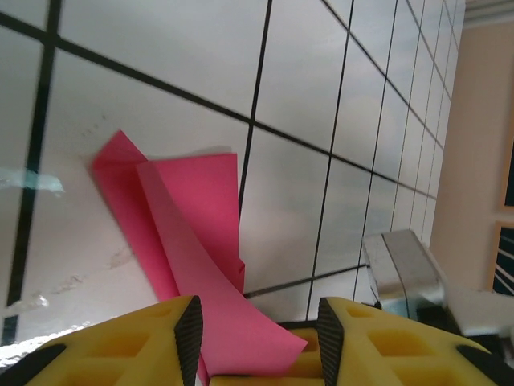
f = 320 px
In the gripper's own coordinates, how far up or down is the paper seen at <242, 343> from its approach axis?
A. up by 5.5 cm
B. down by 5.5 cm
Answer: B
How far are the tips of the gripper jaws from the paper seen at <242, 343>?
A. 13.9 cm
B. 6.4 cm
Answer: B
